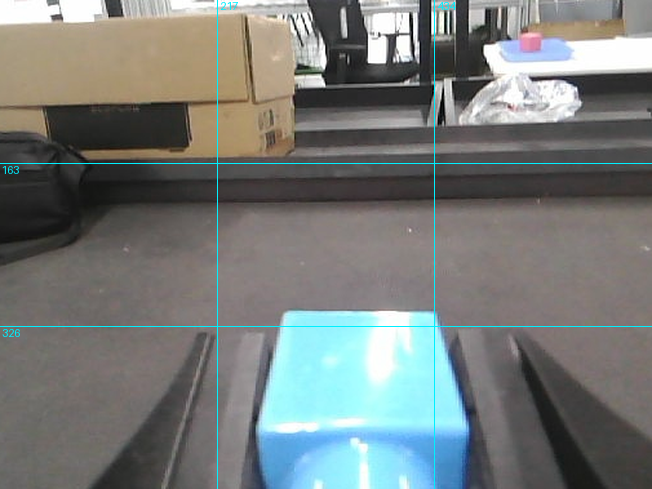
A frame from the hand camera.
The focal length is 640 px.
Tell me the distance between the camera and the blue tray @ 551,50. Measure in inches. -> 83.6 inches from the camera.
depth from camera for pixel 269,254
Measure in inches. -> Roughly 33.7 inches.
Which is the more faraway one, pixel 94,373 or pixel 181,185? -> Pixel 181,185 is further.
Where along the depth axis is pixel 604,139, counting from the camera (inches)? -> It's about 45.2 inches away.
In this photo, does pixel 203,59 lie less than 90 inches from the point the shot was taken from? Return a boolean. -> true
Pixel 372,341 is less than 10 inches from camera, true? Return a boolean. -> true
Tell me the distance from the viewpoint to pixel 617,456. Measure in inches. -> Looks like 3.0 inches.
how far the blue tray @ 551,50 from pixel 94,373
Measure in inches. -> They're about 76.4 inches apart.
